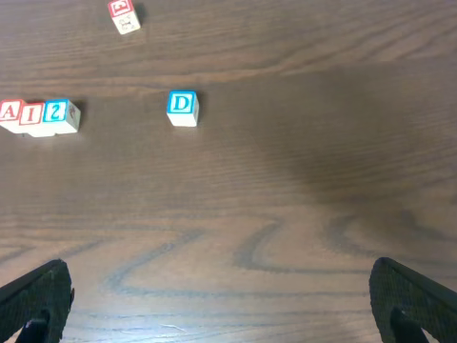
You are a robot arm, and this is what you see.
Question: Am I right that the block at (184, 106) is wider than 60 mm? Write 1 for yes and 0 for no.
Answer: 0

